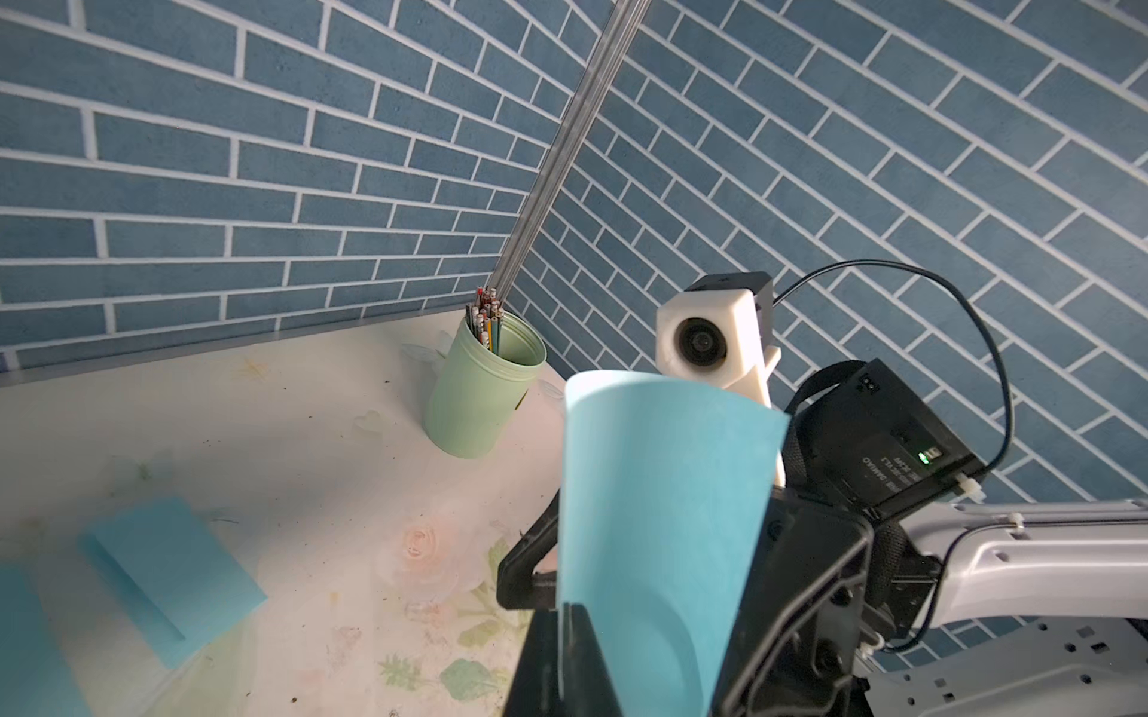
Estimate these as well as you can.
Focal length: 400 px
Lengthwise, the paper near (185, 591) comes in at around 12cm.
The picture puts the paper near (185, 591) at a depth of 30cm.
